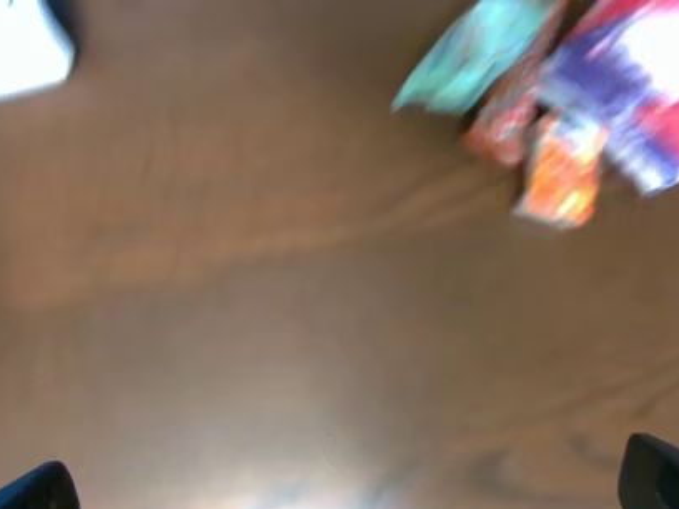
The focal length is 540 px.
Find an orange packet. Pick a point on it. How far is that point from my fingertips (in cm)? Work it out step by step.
Where the fingertips would meet: pixel (330, 495), depth ≈ 9.5 cm
Orange packet: pixel (556, 202), depth ≈ 40.1 cm
Ahead = object depth - fingertip depth = 40.1 - 9.5 = 30.6 cm
Right of the fingertips ≈ 16.8 cm
Down from the fingertips ≈ -10.6 cm
Distance = √(ahead² + right² + down²) = √(30.6² + 16.8² + (-10.6)²) = 36.5 cm
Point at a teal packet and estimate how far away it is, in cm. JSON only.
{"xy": [478, 49], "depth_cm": 39.9}
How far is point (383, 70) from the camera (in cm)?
44.7
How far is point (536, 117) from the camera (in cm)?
41.6
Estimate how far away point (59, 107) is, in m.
0.455
